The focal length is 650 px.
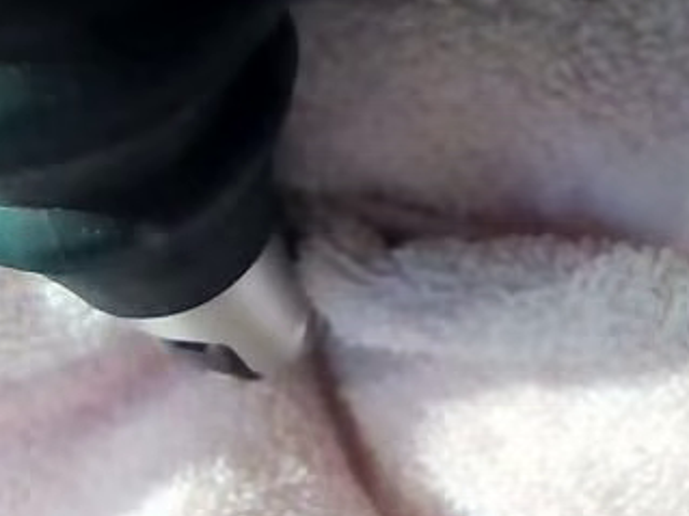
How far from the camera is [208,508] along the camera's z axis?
9.0 cm

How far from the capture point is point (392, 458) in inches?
3.51

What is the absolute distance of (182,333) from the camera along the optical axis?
3.21 inches

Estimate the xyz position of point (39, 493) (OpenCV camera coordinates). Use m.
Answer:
(-0.042, 0.033, 0.101)

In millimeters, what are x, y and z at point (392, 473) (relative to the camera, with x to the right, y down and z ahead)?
(7, 29, 89)

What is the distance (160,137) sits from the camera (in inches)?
2.52

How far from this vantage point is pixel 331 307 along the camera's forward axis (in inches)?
3.33

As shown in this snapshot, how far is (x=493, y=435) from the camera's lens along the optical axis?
0.083 m

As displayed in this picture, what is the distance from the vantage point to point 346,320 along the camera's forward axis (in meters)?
0.085

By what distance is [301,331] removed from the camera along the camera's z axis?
0.292 feet

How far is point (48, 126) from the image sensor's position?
58 mm

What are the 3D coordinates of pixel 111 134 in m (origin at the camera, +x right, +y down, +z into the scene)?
(-0.021, -0.011, 0.062)
